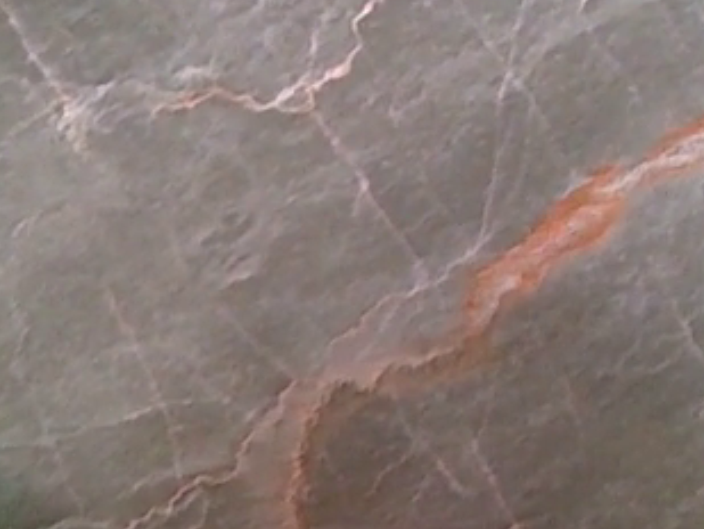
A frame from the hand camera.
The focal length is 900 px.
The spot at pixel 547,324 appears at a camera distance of 4 inches.
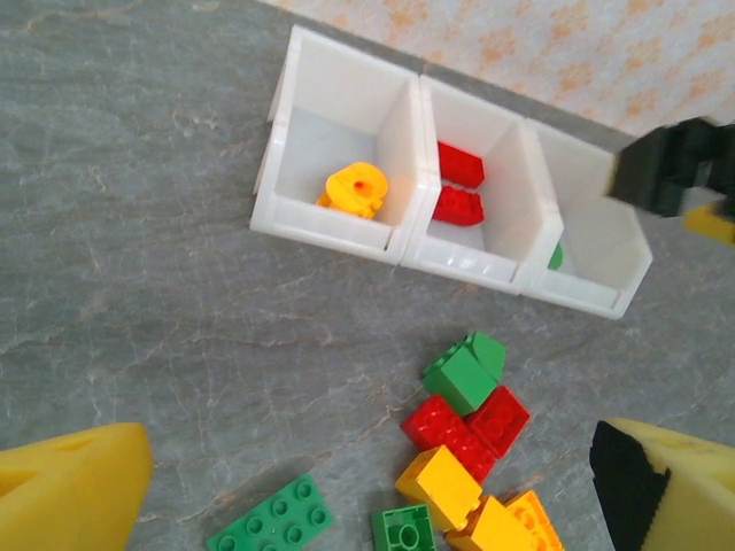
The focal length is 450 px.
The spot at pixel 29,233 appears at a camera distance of 11 inches.
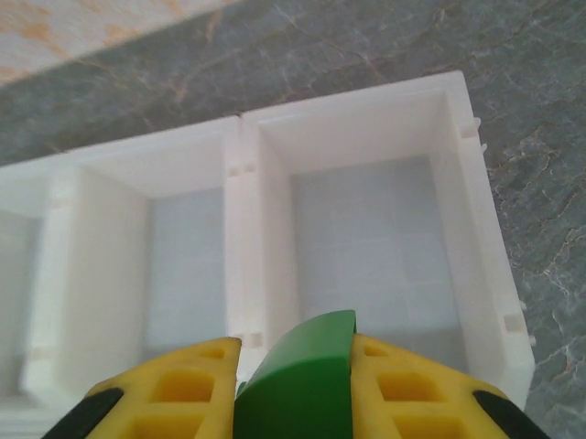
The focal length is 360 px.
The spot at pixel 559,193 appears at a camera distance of 9 inches.
